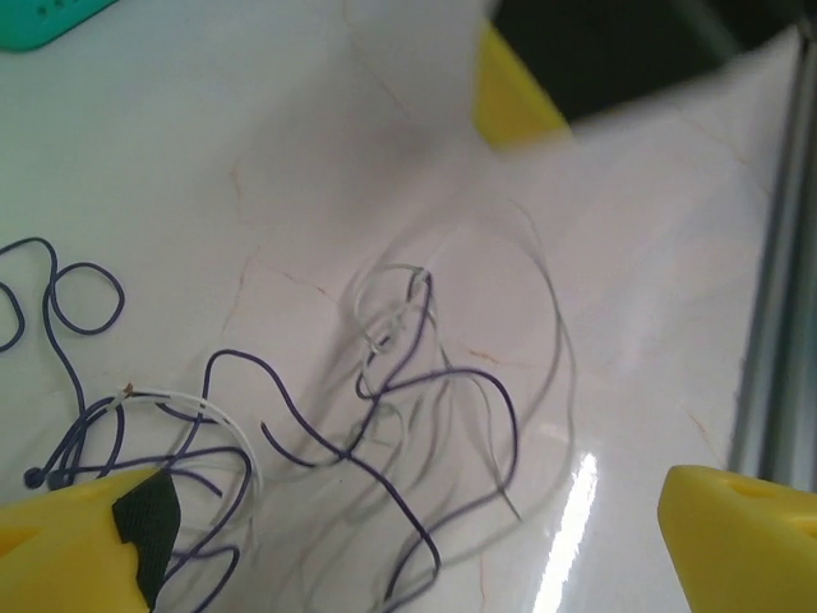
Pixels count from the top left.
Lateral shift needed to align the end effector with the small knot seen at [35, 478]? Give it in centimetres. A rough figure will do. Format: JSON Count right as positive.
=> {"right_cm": -13}
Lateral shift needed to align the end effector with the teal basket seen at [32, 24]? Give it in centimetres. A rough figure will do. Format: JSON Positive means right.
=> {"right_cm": -18}
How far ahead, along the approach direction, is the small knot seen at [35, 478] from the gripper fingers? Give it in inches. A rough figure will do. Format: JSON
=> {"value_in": 2}
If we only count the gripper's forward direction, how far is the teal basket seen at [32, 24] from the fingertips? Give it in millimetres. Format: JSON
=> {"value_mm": 202}
